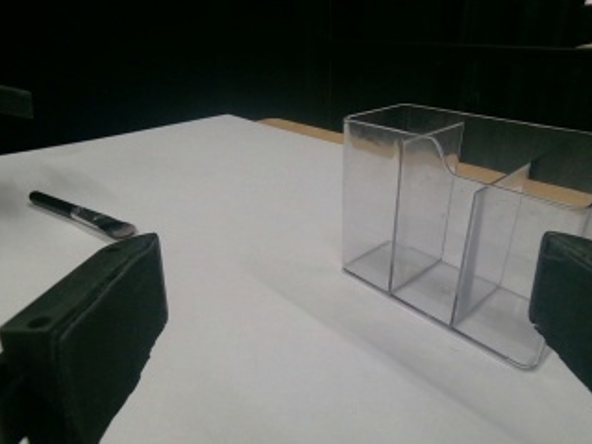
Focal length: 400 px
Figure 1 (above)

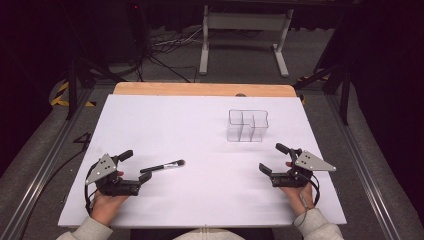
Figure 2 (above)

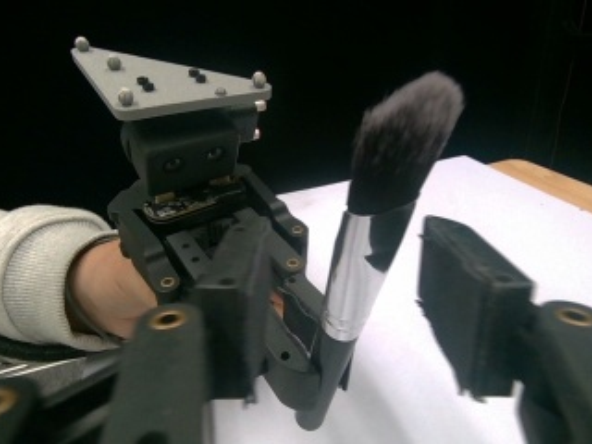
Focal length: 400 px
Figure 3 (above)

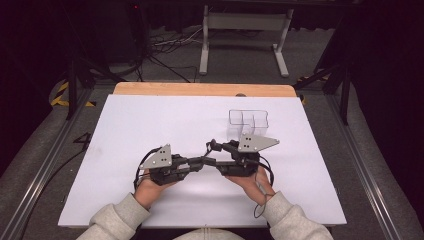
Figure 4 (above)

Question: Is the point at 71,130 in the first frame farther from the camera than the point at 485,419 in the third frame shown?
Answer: Yes

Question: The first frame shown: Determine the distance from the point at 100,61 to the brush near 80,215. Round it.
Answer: 87 centimeters

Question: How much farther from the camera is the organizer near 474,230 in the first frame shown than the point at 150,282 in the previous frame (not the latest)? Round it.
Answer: 3 centimeters

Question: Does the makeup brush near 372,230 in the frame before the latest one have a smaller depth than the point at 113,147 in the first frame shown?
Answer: Yes

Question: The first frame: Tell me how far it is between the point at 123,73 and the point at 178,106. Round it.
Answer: 20 centimeters

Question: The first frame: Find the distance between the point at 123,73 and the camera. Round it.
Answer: 110 centimeters

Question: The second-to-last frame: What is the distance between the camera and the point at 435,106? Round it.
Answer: 6 centimeters

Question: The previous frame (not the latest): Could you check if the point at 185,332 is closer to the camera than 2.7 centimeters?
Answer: No

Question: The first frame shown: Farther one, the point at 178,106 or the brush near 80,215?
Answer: The point at 178,106

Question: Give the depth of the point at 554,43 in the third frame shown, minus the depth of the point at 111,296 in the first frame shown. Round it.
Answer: 112 centimeters

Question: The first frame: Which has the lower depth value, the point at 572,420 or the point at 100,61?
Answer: The point at 572,420

